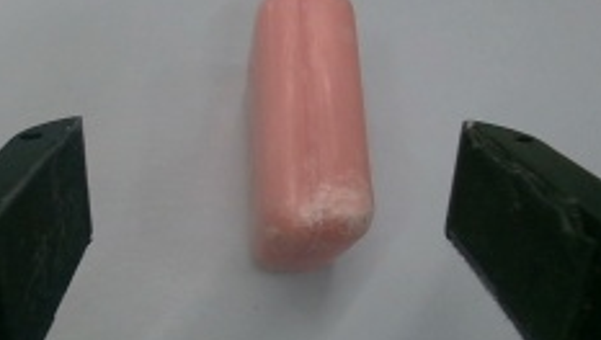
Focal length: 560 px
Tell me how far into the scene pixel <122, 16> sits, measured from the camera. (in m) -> Around 0.215 m.
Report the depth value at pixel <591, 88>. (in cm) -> Somewhere near 23.4 cm.
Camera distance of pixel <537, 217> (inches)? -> It's 3.5 in away.
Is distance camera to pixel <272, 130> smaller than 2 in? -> No
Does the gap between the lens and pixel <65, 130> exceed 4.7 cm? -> Yes
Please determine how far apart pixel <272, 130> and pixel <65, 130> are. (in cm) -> It's about 6.6 cm.
